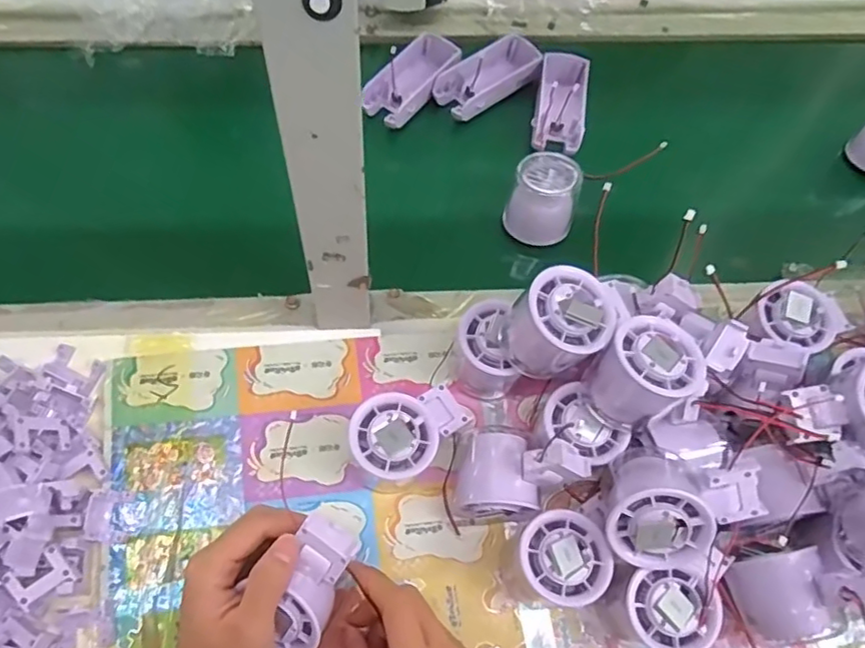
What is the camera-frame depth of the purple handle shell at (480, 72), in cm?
58.1
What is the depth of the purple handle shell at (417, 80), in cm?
58.3
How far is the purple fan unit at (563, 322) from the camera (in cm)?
39.5
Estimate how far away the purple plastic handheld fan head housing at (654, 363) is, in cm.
38.7
